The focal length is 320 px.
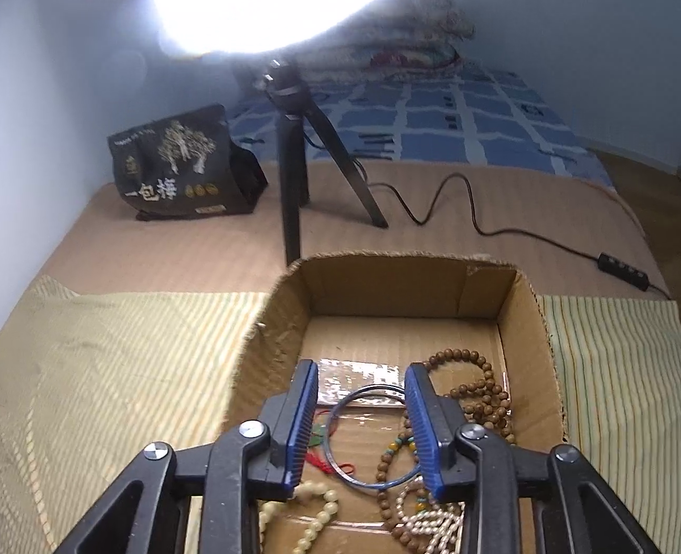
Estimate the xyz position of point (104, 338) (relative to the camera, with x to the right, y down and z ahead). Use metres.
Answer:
(-0.266, 0.067, 0.287)

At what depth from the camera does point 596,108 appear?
1.02 meters

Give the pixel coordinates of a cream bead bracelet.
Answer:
(301, 534)

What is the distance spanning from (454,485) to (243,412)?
0.458 feet

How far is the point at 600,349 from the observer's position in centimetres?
20.1

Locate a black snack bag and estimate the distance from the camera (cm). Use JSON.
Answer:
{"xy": [181, 166], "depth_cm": 37.3}

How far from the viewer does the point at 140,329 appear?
29.2 cm

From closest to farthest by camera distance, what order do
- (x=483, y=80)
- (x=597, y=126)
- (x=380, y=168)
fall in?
(x=380, y=168), (x=483, y=80), (x=597, y=126)

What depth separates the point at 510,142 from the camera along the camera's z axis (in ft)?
1.67

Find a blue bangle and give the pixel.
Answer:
[354, 445]

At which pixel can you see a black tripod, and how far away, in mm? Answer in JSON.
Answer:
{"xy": [296, 171], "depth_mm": 274}

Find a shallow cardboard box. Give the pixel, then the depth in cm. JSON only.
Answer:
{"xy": [270, 329], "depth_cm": 20.9}

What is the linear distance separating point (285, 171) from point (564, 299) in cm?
27.9

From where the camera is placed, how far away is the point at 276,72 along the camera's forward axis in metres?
0.23

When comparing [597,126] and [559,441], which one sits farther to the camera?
[597,126]

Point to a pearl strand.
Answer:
[438, 529]

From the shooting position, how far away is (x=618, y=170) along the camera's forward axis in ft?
3.35

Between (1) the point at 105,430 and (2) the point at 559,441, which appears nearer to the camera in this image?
(2) the point at 559,441

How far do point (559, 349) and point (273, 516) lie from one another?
0.24 meters

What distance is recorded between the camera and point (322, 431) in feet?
0.65

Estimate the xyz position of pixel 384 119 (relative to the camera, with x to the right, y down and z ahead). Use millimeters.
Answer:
(91, -336, 630)

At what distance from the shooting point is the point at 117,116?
1.815 ft

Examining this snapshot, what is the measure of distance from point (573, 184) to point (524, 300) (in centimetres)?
33.4
